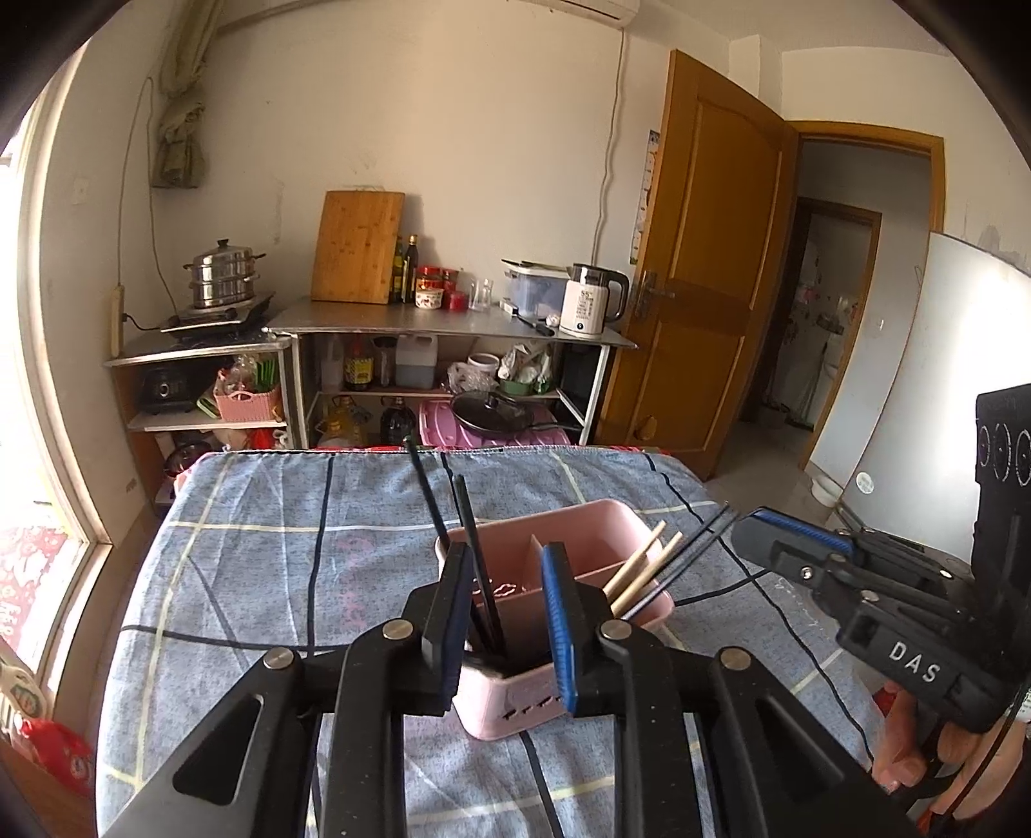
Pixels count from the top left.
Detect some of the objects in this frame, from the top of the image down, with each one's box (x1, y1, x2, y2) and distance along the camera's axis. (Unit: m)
- wooden door: [596, 52, 798, 480]; 1.227 m
- wooden cutting board: [311, 191, 405, 304]; 1.216 m
- dark glass bottle: [402, 234, 419, 304]; 1.333 m
- dark glass bottle: [389, 236, 404, 304]; 1.384 m
- clear plastic storage box: [502, 260, 570, 319]; 1.351 m
- white electric kettle: [559, 264, 630, 335]; 1.192 m
- pink plastic basket: [215, 385, 280, 422]; 1.024 m
- black frying pan: [451, 391, 581, 440]; 1.383 m
- dark glass bottle: [380, 396, 416, 445]; 1.581 m
- pink plastic basket: [453, 500, 674, 741]; 0.299 m
- wooden chopstick: [612, 531, 682, 619]; 0.212 m

